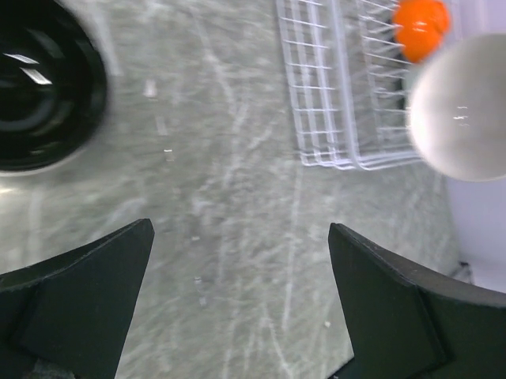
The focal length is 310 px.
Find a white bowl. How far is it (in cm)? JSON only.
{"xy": [457, 99], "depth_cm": 27.9}
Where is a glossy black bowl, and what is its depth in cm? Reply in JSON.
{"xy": [53, 78], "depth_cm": 21.2}
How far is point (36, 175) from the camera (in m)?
0.260
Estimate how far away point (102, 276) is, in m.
0.101
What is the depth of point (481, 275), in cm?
68.6
